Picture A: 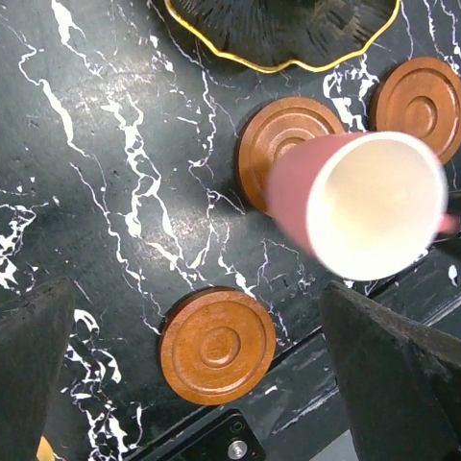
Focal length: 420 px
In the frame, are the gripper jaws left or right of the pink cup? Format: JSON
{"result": "left"}
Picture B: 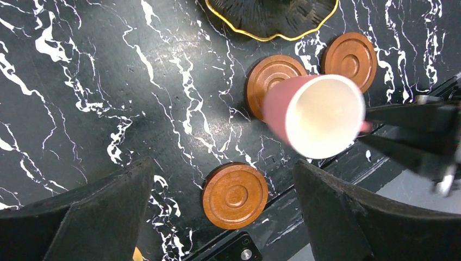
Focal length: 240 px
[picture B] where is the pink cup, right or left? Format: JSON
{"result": "right"}
